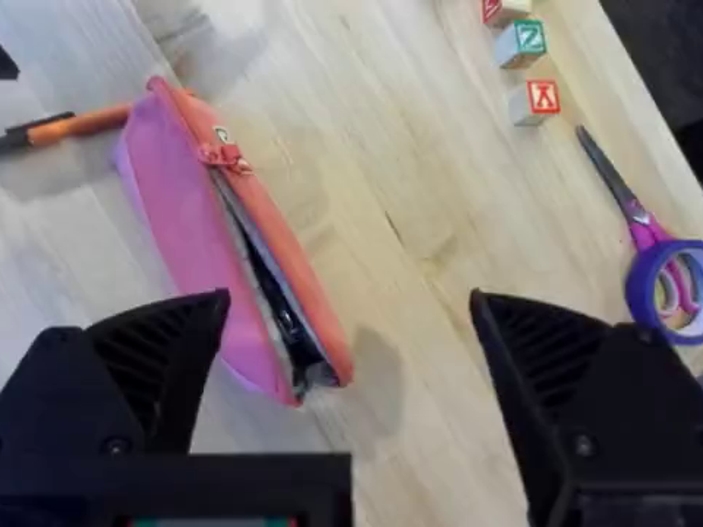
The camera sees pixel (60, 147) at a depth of 37 centimeters.
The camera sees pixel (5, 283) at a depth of 35 centimeters.
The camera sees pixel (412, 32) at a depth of 46 centimeters.
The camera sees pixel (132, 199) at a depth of 38 centimeters.
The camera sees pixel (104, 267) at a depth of 37 centimeters.
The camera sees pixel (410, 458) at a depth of 42 centimeters.
